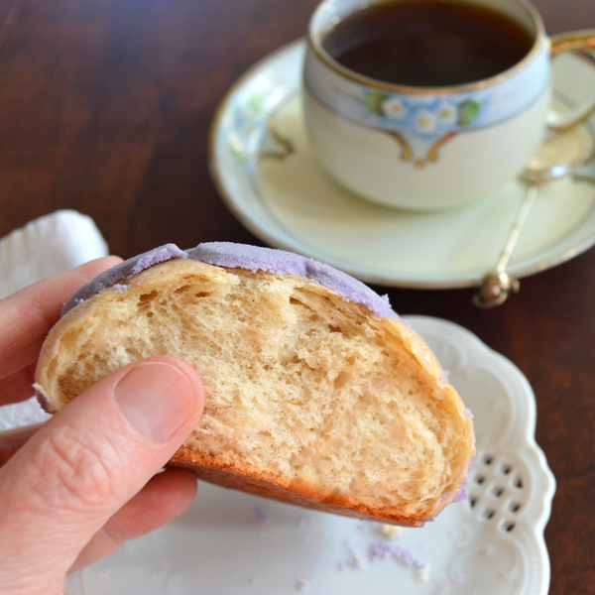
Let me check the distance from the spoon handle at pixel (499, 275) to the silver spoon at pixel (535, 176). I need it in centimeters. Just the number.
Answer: 5.7
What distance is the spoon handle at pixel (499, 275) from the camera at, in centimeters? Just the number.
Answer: 29.1
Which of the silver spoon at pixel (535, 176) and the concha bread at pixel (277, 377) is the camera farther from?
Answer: silver spoon
